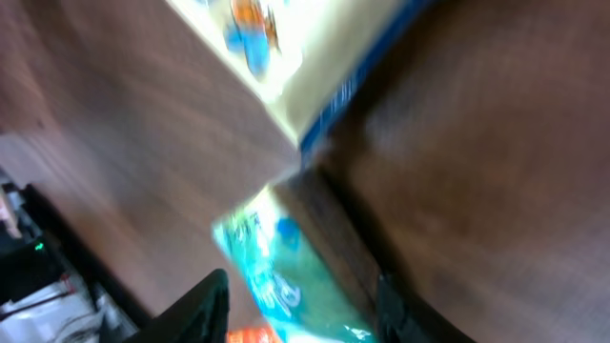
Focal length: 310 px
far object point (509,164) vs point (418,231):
Point (418,231).
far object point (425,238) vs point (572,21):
Point (425,238).
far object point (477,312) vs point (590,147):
Point (477,312).
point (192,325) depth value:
0.065 meters.
